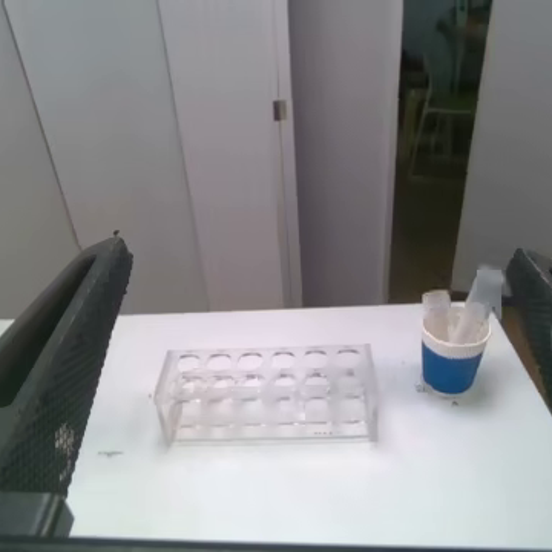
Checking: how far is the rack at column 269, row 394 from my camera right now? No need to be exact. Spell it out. Twenty-one inches
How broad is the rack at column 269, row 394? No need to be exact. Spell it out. Four inches
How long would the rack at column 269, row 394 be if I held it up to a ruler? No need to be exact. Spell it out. Nine inches
